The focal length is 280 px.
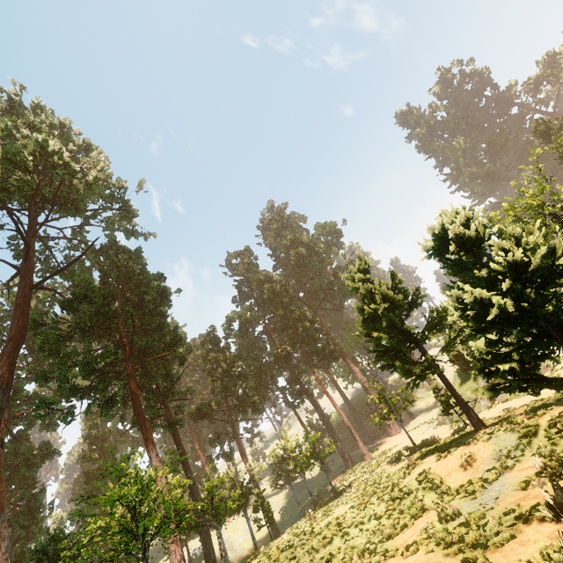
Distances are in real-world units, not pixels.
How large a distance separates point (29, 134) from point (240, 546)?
48895 mm

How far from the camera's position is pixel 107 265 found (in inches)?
1219

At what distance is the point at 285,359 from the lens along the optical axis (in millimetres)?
36094

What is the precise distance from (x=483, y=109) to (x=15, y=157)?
94.8 metres

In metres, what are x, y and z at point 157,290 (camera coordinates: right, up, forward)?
(-11.13, -0.83, 25.34)

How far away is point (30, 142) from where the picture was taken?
24.6m

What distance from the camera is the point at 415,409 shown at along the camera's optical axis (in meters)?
52.4

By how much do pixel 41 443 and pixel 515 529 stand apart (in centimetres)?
5024

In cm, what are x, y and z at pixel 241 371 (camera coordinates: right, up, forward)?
(-532, -1198, 3741)

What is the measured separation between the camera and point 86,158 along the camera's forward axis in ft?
98.2

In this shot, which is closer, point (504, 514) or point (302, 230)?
point (504, 514)

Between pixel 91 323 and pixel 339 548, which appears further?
pixel 91 323

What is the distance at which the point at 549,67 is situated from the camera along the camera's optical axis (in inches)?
2420

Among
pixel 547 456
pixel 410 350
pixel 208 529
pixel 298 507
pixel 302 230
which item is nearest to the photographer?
pixel 547 456

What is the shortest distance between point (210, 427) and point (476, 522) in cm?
5234

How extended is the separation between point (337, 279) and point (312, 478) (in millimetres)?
30389

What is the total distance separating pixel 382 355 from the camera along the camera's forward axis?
658 inches

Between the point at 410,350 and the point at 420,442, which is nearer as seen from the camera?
the point at 410,350

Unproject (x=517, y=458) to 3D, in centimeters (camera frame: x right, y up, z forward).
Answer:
(784, -588, 934)

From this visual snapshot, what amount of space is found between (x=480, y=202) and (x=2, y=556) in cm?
10543

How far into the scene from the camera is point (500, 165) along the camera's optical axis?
73875 millimetres

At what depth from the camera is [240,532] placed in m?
36.7

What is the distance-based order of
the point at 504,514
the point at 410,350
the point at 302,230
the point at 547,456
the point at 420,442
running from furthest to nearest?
1. the point at 302,230
2. the point at 420,442
3. the point at 410,350
4. the point at 547,456
5. the point at 504,514
